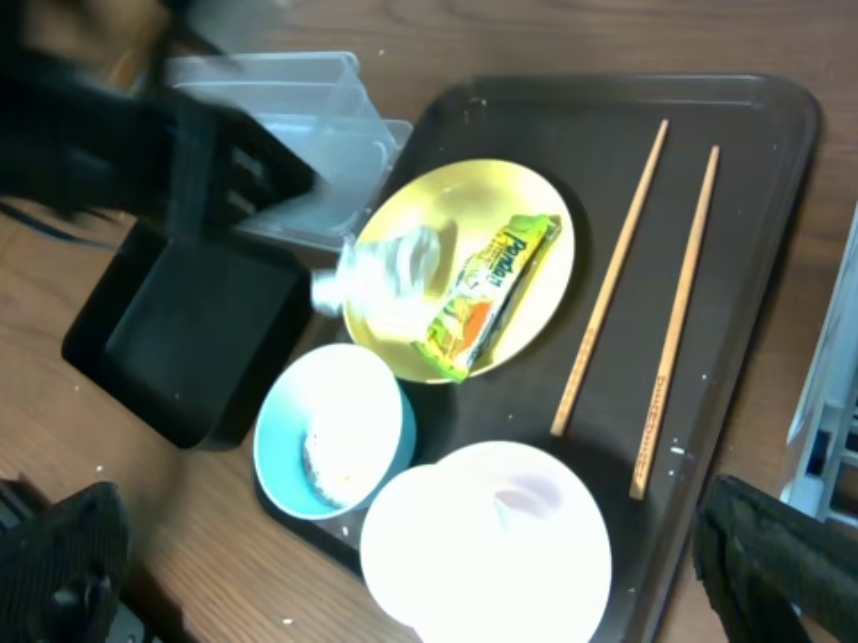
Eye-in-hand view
Input: Check whether the end effector's approach axis comes within 1.5 in of the yellow plate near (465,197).
Output: no
Input: what depth is the blue bowl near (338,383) at
(in inches) Reply in plain English.
Output: 16.9 in.
Input: Along the direction of approach, how far does the yellow plate lie ahead of the tips? (in inches) Reply in plain English.
Output: 15.4 in in the pointing direction.
Input: Measure the sideways offset of the blue bowl from the jaws. (in inches) Reply in plain English.
Output: About 1.9 in to the left.
